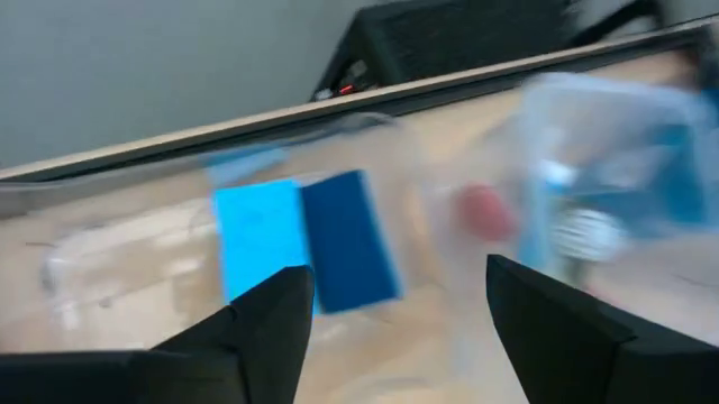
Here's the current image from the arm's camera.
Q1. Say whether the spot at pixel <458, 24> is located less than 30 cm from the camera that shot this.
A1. No

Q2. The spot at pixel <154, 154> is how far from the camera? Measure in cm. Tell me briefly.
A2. About 26.3 cm from the camera.

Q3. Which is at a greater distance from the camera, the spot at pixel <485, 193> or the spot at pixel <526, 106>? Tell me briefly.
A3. It's the spot at pixel <485, 193>.

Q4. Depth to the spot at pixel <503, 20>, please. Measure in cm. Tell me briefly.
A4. Its depth is about 77.8 cm.

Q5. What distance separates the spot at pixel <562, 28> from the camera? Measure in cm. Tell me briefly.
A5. Somewhere near 83.1 cm.

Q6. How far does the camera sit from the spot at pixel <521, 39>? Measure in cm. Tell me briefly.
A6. I'd estimate 78.8 cm.

